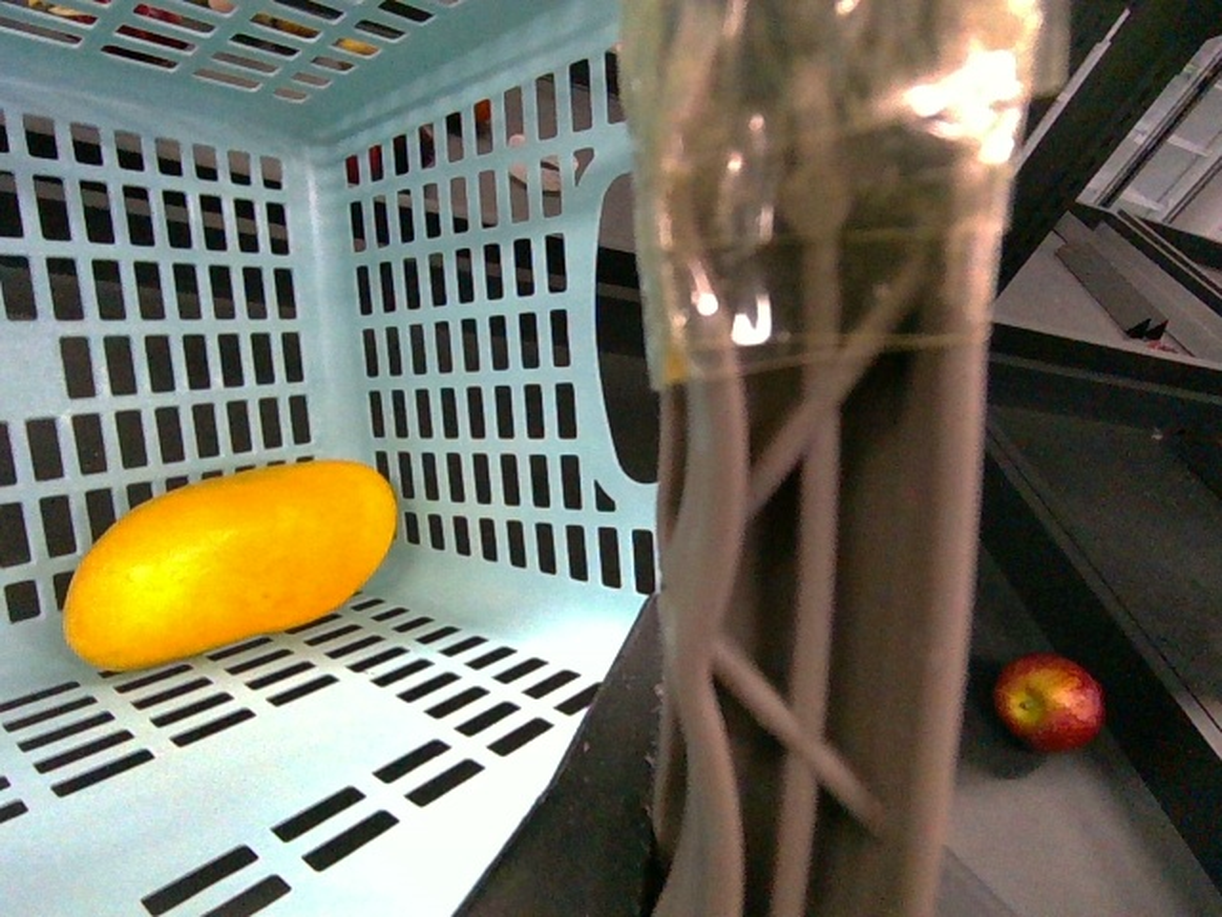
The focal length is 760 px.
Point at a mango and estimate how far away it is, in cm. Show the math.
Location: (231, 562)
Opposite edges: (206, 479), (249, 638)
Apparent size = sqrt((249 - 206)^2 + (638 - 479)^2) = 165 px
Actual size: about 5.9 cm
Depth = focal length * actual size / apparent size = 760 * 5.9 / 165 = 27.2 cm
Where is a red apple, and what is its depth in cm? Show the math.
Location: (1049, 702)
Opposite edges: (1049, 654), (1049, 753)
Apparent size = 753 - 654 = 99 px
Actual size: about 8.2 cm
Depth = focal length * actual size / apparent size = 760 * 8.2 / 99 = 62.9 cm
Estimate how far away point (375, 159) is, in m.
0.33
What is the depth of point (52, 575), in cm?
25.3
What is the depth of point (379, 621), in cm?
30.1
